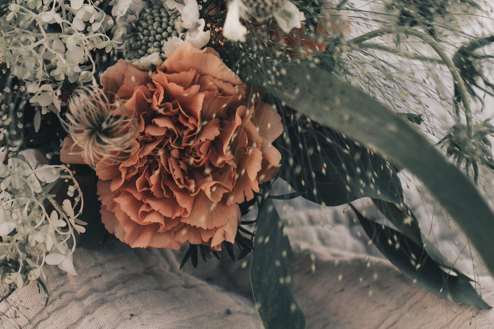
Input: The orange carnation at column 183, row 151 — how wide is it in reality in mm?
Output: About 73 mm
Input: Estimate the distance between the camera and the flower arrangement at column 146, row 20. Measure in mm.
Output: About 428 mm
Input: Guess how far the orange carnation at column 183, row 151 is from the lens. Measure in mm.
Output: About 418 mm
Input: Find the distance between the flower arrangement at column 146, row 20 and the orange carnation at column 183, row 151. Measure in mm.
Output: About 50 mm
